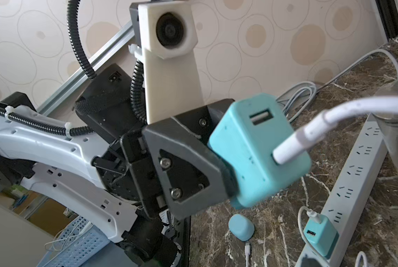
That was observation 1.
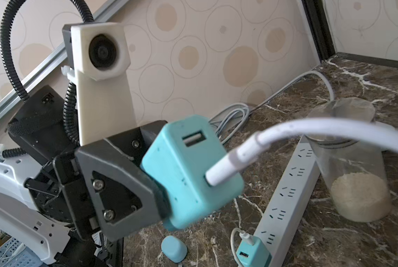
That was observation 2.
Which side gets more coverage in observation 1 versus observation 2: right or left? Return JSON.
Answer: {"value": "left"}
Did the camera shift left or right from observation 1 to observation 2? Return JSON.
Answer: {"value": "right"}
